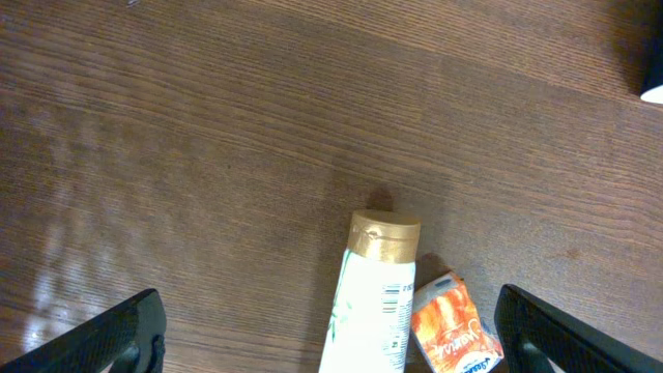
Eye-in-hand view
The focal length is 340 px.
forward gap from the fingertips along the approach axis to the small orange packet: 96 mm.
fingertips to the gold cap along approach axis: 109 mm.
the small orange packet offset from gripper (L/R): Right: 95 mm.
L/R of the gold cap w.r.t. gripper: Right.
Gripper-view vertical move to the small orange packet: Down.
